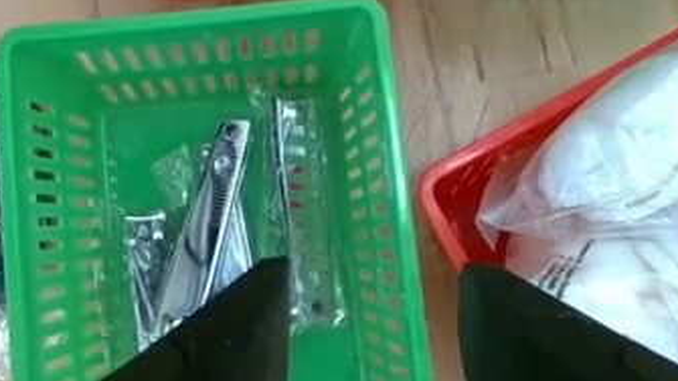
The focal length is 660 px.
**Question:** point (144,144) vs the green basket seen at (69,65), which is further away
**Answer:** Point (144,144).

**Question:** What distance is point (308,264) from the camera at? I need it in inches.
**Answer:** ~9.0 inches.

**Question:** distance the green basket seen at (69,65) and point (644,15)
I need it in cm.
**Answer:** ~21.2 centimetres.

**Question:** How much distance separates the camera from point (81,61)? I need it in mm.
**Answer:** ~198 millimetres.

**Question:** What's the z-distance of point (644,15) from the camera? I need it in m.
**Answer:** ~0.258 metres.

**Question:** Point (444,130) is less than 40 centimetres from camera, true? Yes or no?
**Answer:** Yes.

